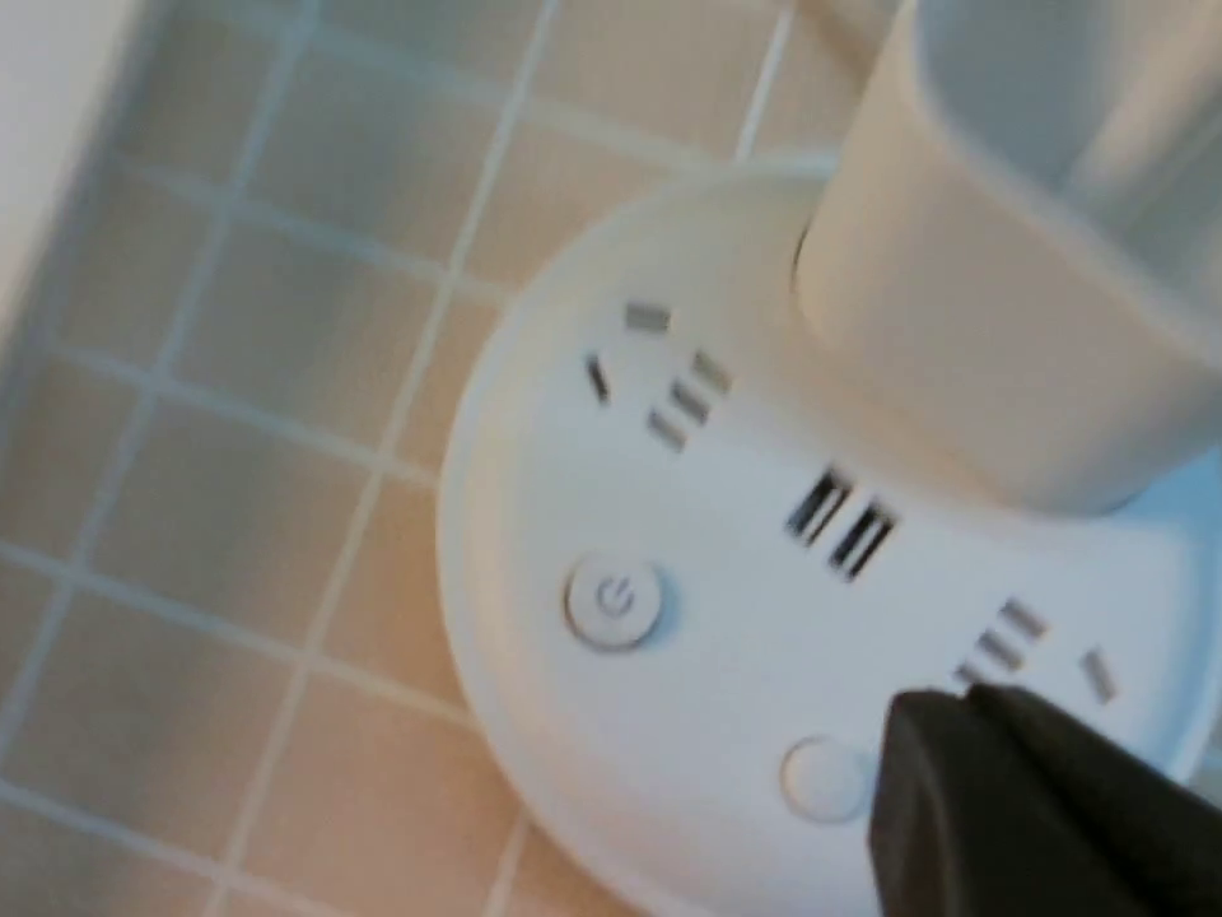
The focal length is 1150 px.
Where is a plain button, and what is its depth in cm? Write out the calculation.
Position in the image: (824, 776)
Edges: (807, 818), (843, 745)
Size in pixels = sqrt((843 - 807)^2 + (818 - 745)^2) = 81 px
Real size: about 1.2 cm
Distance from the camera = focal length * real size / size in pixels = 1150 * 1.2 / 81 = 17.0 cm
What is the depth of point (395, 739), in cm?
21.0
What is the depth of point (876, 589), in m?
0.181
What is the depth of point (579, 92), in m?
0.237
